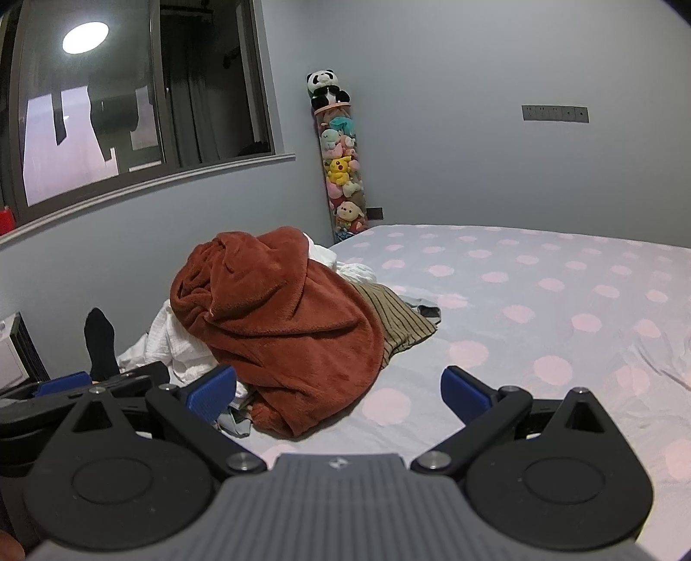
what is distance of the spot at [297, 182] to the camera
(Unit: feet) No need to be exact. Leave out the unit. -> 8
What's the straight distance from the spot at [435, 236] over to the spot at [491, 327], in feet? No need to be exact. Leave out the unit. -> 2
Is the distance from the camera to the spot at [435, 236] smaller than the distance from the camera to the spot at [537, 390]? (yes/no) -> no
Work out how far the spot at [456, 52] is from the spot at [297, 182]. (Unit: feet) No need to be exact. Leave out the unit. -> 5
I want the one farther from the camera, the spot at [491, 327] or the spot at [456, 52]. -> spot at [456, 52]
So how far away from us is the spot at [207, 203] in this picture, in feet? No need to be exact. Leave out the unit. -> 6
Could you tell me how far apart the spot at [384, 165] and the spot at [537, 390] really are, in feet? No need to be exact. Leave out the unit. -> 7
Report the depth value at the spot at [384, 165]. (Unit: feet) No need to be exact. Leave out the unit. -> 8
